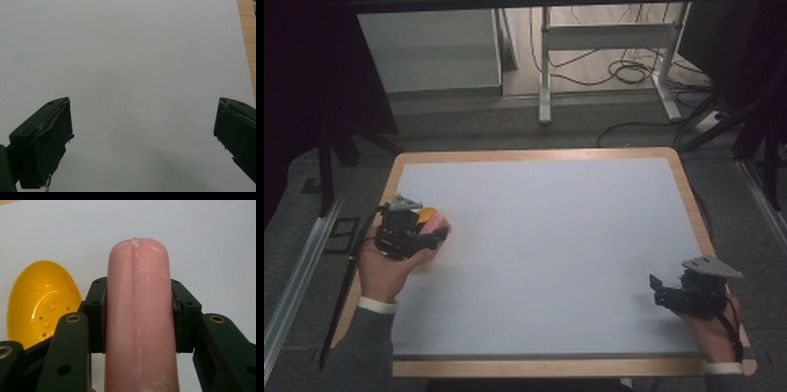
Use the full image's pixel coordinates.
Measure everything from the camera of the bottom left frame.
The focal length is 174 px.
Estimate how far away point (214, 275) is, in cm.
27.1
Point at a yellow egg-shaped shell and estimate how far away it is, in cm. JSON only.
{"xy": [40, 305], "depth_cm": 20.0}
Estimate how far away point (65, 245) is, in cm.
27.5
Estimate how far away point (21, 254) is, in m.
0.262
